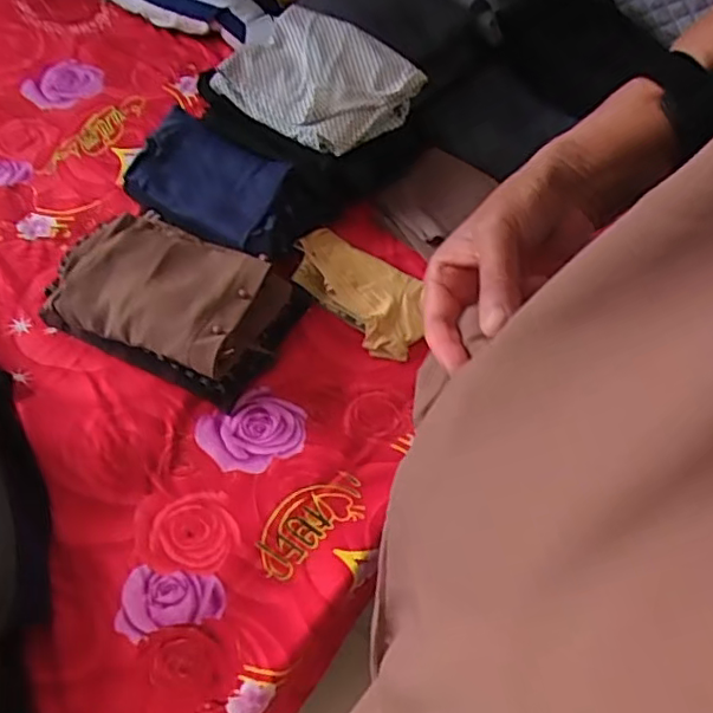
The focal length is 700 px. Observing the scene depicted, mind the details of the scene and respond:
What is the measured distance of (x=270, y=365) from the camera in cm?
95.7

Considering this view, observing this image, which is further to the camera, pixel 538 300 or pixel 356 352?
pixel 356 352

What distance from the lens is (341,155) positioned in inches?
39.54

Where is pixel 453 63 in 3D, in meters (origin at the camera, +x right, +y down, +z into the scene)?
(0.155, -0.468, 1.123)

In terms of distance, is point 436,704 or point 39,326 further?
point 39,326

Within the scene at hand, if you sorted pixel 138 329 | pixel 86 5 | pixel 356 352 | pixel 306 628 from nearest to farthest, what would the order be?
pixel 306 628
pixel 138 329
pixel 356 352
pixel 86 5

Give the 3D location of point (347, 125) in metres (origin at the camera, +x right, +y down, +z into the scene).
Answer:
(-0.014, -0.330, 1.005)

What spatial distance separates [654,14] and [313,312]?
75.5 cm

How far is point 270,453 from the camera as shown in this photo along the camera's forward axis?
0.90 m

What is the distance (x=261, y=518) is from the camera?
860 millimetres

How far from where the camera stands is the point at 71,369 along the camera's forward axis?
945 mm

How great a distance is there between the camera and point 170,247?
95.7cm

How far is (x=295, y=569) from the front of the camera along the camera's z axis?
2.741 ft

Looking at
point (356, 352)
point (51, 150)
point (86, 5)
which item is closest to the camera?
point (356, 352)

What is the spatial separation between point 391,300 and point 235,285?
218 millimetres

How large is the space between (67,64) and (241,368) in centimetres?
77.4

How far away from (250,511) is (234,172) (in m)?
0.49

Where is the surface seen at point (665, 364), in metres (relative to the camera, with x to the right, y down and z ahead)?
(0.087, 0.002, 0.198)

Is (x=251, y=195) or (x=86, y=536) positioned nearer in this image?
(x=86, y=536)

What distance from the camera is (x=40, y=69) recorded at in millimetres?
1312

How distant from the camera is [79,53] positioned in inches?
52.32

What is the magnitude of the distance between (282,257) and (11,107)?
2.142 ft

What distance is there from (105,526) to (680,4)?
45.22 inches
